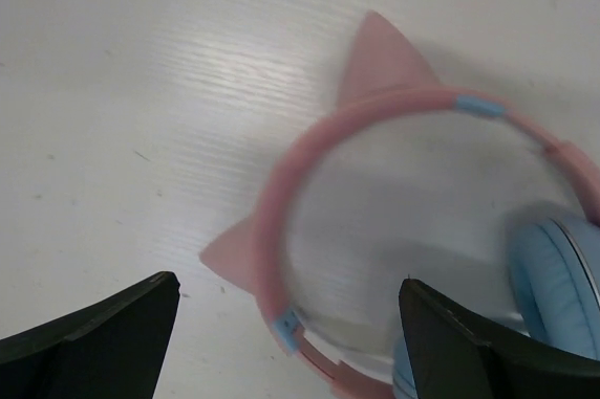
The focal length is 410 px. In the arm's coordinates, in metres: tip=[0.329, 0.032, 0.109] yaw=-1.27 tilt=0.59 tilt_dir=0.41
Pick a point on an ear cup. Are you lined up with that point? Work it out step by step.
Ear cup: pixel (553, 289)
Where the gripper would land: (305, 217)
Offset right in the picture ≈ 0.113 m
Offset up in the picture ≈ -0.012 m
Picture right, in the arm's axes = (cos(yaw), sin(yaw)) = (cos(-1.27), sin(-1.27)) = (0.296, -0.955)
Picture up, in the arm's axes = (-sin(yaw), cos(yaw)) = (0.955, 0.296)
Move = offset right × picture right + offset up × picture up = 0.113 × (0.296, -0.955) + (-0.012) × (0.955, 0.296) = (0.022, -0.111) m
Target = tip + move = (0.329, 0.032) + (0.022, -0.111) = (0.351, -0.079) m
Distance to move = √(0.022² + (-0.111)²) = 0.113 m
Lined up (within 0.02 m)? 0.113 ≥ 0.02, so no
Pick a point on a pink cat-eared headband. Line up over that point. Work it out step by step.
Pink cat-eared headband: pixel (390, 82)
Where the gripper would land: (305, 217)
Offset right in the picture ≈ 0.045 m
Offset up in the picture ≈ 0.076 m
Picture right, in the arm's axes = (cos(yaw), sin(yaw)) = (cos(-1.27), sin(-1.27)) = (0.296, -0.955)
Picture up, in the arm's axes = (-sin(yaw), cos(yaw)) = (0.955, 0.296)
Move = offset right × picture right + offset up × picture up = 0.045 × (0.296, -0.955) + 0.076 × (0.955, 0.296) = (0.086, -0.020) m
Target = tip + move = (0.329, 0.032) + (0.086, -0.020) = (0.415, 0.012) m
Distance to move = √(0.086² + (-0.020)²) = 0.088 m
Lined up before moving (within 0.02 m)? 0.088 ≥ 0.02, so no
